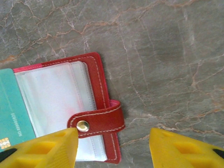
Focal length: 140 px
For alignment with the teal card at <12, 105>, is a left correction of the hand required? Yep.
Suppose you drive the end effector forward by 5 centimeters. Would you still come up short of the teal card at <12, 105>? Nope.
